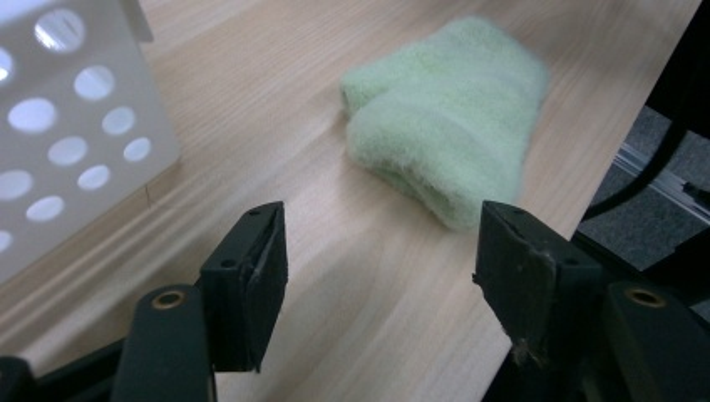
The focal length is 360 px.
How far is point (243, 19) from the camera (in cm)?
18.2
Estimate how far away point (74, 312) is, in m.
0.113
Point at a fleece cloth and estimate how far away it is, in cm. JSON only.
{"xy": [442, 101], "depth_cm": 13.7}
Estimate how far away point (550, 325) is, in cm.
6.7
